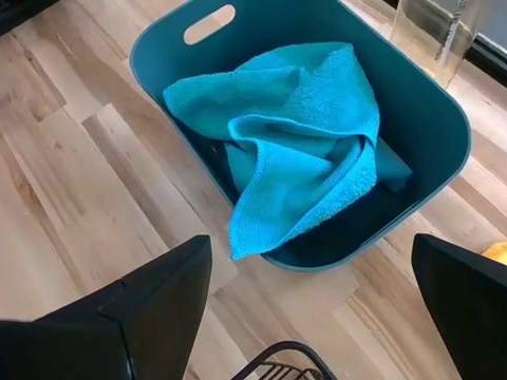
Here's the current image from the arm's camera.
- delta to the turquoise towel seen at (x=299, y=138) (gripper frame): Left by 0 centimetres, then up by 0 centimetres, then forward by 16 centimetres
